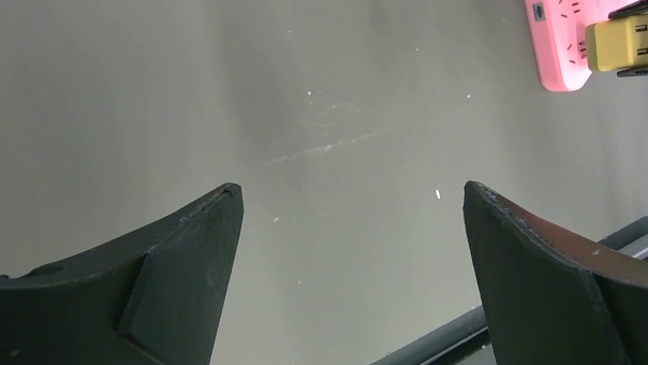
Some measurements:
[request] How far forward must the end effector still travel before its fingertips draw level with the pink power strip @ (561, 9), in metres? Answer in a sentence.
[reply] Along the tool axis, the pink power strip @ (561, 9) sits beyond the tool tip by 0.24 metres.
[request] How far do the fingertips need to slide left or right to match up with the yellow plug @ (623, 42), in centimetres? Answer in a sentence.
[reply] Centering the tool tip on the yellow plug @ (623, 42) calls for a sideways translation of 21 centimetres right.
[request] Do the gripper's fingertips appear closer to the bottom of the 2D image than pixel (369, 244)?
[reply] No.
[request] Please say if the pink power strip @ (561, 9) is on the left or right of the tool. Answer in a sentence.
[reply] The lateral correction needed for the pink power strip @ (561, 9) is to the right.
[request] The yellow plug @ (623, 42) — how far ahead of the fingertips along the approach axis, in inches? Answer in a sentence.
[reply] Counting only the direction the gripper points, the yellow plug @ (623, 42) is ahead of the jaw tips by 7 inches.
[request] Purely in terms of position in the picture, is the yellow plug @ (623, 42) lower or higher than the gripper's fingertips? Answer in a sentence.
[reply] In the picture, the yellow plug @ (623, 42) appears higher than the gripper's fingertips.
